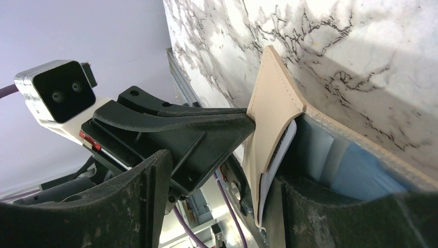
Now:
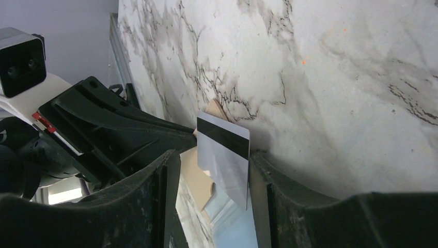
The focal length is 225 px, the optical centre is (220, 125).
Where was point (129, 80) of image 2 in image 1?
[194, 100]
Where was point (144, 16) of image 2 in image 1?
[190, 24]
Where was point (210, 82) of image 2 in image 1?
[272, 33]
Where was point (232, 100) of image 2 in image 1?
[306, 32]
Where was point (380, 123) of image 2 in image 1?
out of view
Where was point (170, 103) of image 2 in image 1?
[236, 94]
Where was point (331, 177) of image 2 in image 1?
out of view
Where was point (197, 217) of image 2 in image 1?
hidden
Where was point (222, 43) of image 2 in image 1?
out of view
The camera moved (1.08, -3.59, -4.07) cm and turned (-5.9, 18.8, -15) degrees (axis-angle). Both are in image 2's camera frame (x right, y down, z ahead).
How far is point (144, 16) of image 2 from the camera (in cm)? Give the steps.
In image 1: (190, 24)
Lens distortion: small
Without the rotation = (190, 24) rotated by (5.9, -18.8, 15) degrees = (141, -31)
Parallax in y = -31 - 16 = -47 px
Pixels from centre = -31 - 125 = -156 px
Depth = (focal length · move down - pixels from centre · move ahead) / parallax = (225 · (-3.59) - (-156) · (-4.07)) / (-47) = (-807.75 - 634.92) / (-47) = -1442.67 / (-47) = 30.7 cm
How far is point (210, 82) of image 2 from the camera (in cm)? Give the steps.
In image 1: (272, 33)
Lens distortion: small
Without the rotation = (272, 33) rotated by (5.9, -18.8, 15) degrees = (224, 16)
Parallax in y = 16 - 82 = -66 px
Pixels from centre = 16 - 125 = -109 px
Depth = (focal length · move down - pixels from centre · move ahead) / parallax = (225 · (-3.59) - (-109) · (-4.07)) / (-66) = (-807.75 - 443.63) / (-66) = -1251.38 / (-66) = 19.0 cm
